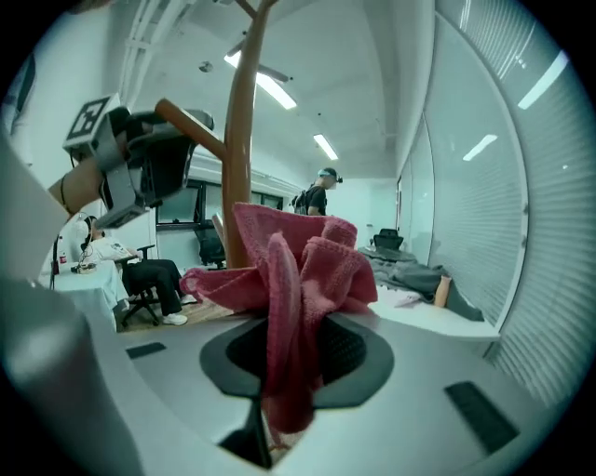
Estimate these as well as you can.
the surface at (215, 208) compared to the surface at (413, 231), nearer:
The surface at (413, 231).
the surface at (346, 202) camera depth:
4.26 meters.
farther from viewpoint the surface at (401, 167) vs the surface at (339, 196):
The surface at (339, 196).
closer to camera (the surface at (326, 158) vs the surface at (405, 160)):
The surface at (405, 160).
